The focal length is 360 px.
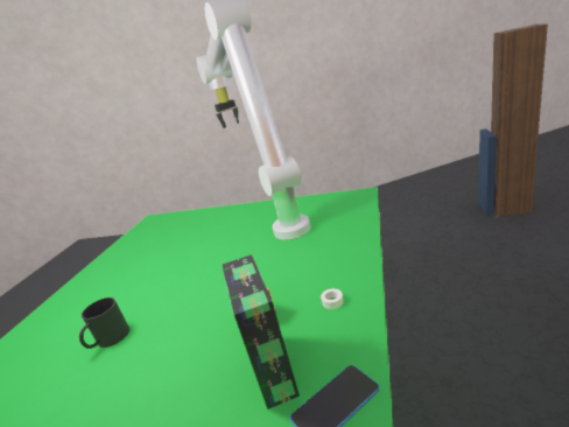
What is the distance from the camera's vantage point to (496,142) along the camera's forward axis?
2.35 m

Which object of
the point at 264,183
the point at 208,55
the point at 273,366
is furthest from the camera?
the point at 208,55

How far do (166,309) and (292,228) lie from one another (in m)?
0.44

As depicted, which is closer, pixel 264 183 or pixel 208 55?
pixel 264 183

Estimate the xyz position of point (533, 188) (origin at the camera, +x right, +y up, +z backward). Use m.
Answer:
(1.665, 0.167, -2.396)

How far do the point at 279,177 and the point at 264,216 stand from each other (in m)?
0.32

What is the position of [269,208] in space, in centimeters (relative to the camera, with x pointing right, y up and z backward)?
(-6.0, 2.0, -143.0)

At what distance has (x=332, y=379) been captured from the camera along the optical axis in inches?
24.99

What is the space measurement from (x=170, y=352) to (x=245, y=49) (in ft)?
2.70

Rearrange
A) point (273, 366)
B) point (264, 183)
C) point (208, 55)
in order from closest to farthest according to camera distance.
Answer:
point (273, 366), point (264, 183), point (208, 55)

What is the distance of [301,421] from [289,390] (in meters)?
0.05

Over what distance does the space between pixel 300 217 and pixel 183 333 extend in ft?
1.68

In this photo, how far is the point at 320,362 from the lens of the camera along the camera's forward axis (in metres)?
0.69

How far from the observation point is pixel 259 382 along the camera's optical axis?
0.59 meters

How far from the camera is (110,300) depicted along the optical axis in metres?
0.90

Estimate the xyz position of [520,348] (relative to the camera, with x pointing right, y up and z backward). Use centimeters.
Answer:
(102.3, -58.5, -154.0)

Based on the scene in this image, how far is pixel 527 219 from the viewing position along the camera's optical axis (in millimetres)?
2409

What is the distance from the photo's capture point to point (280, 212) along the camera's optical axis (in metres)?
1.15

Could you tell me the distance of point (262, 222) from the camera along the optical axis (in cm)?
132.4

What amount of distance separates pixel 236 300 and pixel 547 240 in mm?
2311

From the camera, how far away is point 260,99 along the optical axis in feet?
3.46

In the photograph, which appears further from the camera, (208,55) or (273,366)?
(208,55)
